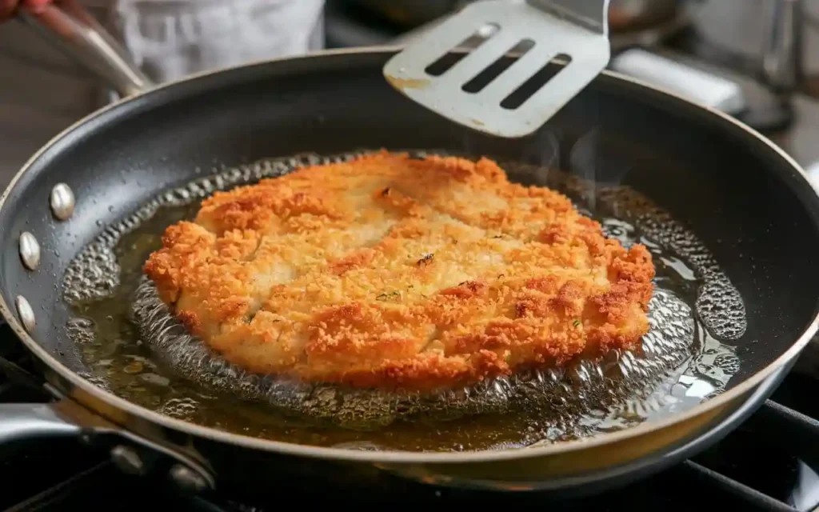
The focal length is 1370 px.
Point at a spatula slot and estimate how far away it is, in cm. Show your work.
Location: (465, 42)
Edges: (427, 74), (498, 25)
Apparent span = √((498 - 427)² + (74 - 25)²) = 86 px
Physical span ≈ 3.2 cm
Distance from the camera = focal length × physical span / apparent span = 1370 × 3.2 / 86 = 51.0 cm
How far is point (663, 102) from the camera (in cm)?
48.3
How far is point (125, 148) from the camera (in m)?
0.48
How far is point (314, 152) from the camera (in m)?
0.51
